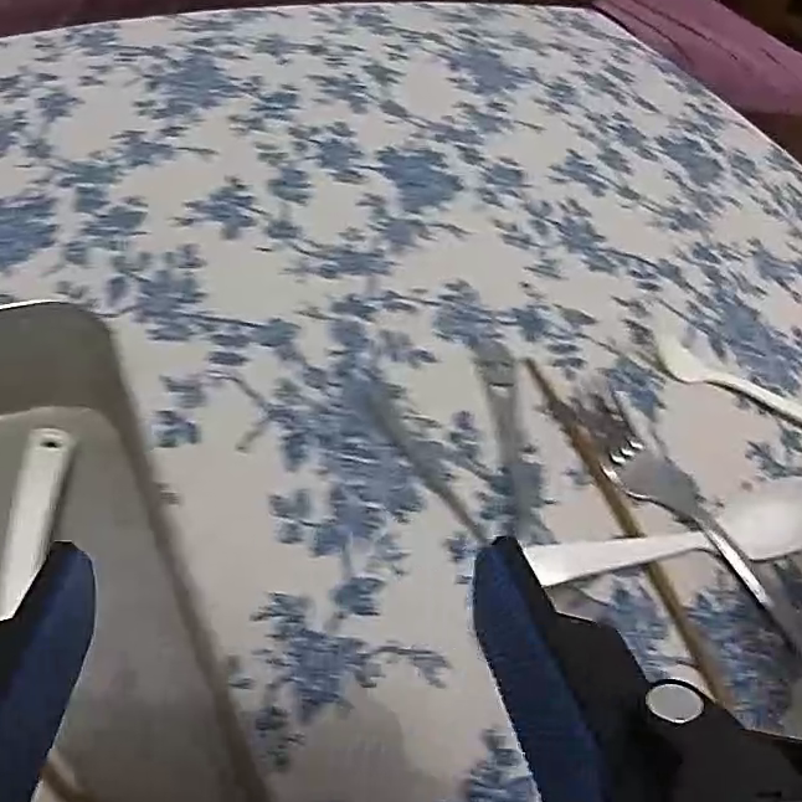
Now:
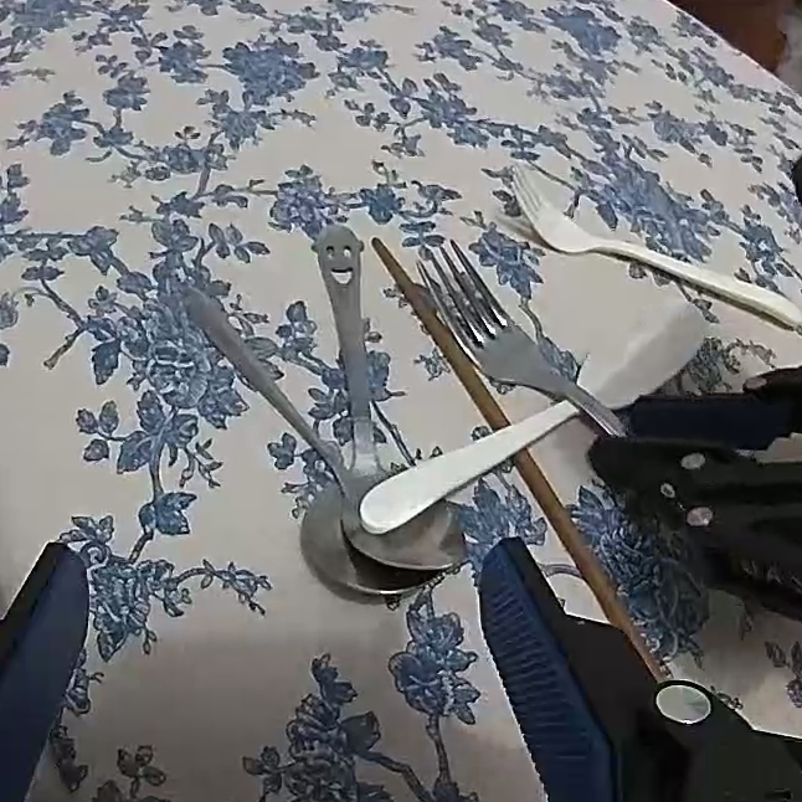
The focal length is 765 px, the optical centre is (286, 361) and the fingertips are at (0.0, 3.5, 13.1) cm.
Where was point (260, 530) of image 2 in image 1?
[439, 616]
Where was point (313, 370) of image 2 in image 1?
[479, 475]
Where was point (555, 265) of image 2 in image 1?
[676, 393]
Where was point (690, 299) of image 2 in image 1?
[785, 431]
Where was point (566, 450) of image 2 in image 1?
[697, 565]
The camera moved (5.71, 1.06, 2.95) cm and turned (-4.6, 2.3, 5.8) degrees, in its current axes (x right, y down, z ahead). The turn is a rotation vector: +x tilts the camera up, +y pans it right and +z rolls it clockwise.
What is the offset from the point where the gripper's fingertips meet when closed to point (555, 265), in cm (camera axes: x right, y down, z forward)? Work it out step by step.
In image 1: (676, 393)
Lens distortion: too large to triangulate
Depth by eye ≈ 30.3 cm
Right of the camera ≈ 11.2 cm
Down from the camera ≈ -4.0 cm
Offset = (right, down, depth) - fingertips = (11.2, -4.0, 30.3) - (0.0, 3.5, 13.1) = (11.2, -7.5, 17.2) cm
Between the fingers? no
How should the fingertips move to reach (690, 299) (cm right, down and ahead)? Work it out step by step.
In image 1: (785, 431)
Lens distortion: too large to triangulate
Depth by eye ≈ 29.5 cm
Right of the camera ≈ 17.4 cm
Down from the camera ≈ -2.7 cm
Offset = (right, down, depth) - fingertips = (17.4, -2.7, 29.5) - (0.0, 3.5, 13.1) = (17.4, -6.2, 16.4) cm
Between the fingers? no
